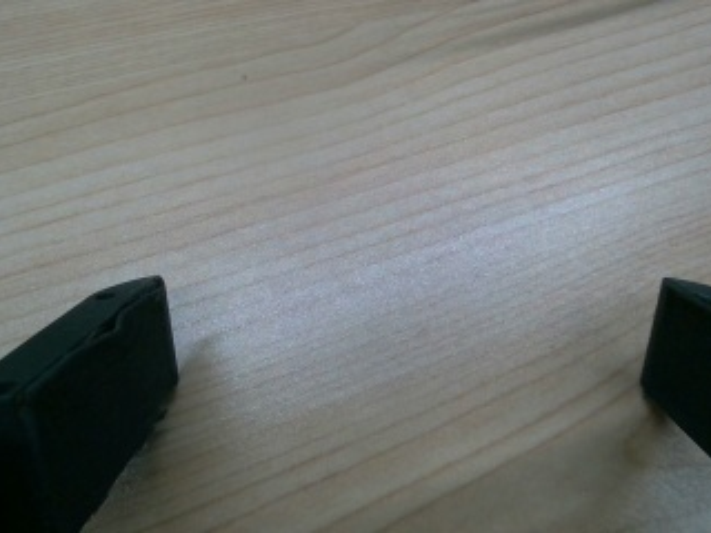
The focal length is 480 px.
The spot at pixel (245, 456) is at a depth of 9.2 centimeters.
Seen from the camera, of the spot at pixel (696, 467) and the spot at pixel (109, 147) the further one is the spot at pixel (109, 147).
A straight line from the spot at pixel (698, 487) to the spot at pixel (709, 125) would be 9.3 centimeters long.
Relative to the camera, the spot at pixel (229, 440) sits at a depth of 9.3 centimeters.
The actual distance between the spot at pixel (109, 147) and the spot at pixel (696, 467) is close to 15.0 centimeters.
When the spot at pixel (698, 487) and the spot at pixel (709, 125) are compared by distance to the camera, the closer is the spot at pixel (698, 487).
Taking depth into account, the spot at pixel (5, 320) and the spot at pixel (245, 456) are 6.1 centimeters apart.
